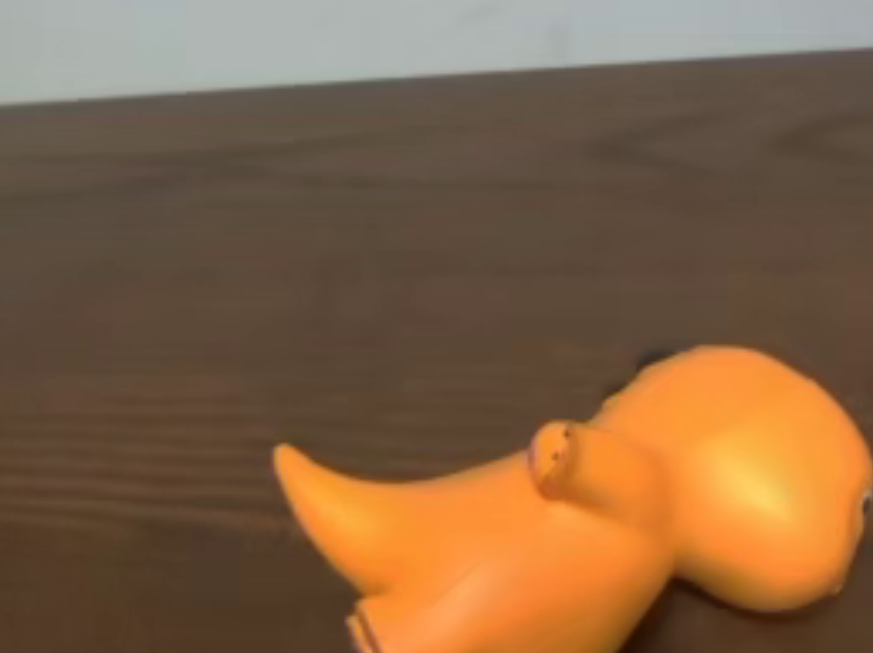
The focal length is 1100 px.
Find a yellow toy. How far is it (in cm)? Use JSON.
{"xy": [512, 559], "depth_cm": 24.3}
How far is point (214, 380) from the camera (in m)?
0.411
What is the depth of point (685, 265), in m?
0.431
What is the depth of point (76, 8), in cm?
63.4
